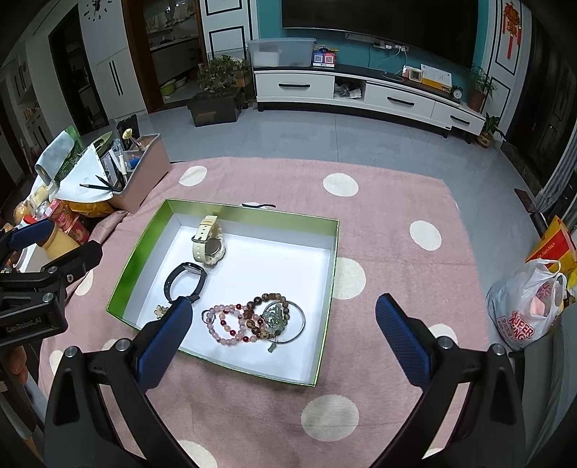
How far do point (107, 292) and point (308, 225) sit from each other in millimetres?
379

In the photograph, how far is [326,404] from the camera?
0.213 m

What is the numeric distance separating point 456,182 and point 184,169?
1543mm

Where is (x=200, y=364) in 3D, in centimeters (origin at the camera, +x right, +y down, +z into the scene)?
(-11.4, 17.5, 24.5)

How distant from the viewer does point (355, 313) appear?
285 millimetres

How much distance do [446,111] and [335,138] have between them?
1075mm

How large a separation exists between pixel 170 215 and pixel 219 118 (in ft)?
4.930

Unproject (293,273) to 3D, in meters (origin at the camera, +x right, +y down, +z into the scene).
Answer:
(0.012, 0.057, 0.323)

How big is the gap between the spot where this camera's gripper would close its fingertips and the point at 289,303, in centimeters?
17.3

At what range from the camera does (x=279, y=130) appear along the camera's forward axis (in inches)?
56.64

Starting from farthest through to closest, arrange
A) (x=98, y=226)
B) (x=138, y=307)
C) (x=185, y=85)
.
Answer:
(x=185, y=85), (x=98, y=226), (x=138, y=307)

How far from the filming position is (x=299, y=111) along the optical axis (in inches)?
64.02

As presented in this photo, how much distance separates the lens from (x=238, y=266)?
332 mm

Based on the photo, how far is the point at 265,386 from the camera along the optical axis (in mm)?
230

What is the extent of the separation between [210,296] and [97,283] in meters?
0.256

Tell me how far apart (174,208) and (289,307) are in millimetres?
245

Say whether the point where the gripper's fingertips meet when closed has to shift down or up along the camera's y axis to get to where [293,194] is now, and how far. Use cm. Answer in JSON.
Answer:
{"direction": "up", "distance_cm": 11.1}

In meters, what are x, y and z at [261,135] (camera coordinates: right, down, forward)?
(-0.162, -0.667, 1.400)

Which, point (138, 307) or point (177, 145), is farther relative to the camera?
point (177, 145)

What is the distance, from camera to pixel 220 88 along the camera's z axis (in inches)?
59.85

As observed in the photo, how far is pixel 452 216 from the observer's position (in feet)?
1.247

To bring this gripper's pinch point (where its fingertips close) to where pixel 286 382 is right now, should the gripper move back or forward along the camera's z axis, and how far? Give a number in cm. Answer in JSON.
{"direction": "forward", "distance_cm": 5.1}

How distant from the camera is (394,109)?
140.3cm

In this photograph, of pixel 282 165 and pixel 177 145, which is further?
pixel 177 145

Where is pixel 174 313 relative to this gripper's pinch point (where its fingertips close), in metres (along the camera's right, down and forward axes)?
(-0.054, 0.001, -0.038)

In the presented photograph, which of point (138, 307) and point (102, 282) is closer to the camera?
point (138, 307)

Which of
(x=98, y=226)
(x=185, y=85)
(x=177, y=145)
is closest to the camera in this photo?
(x=98, y=226)
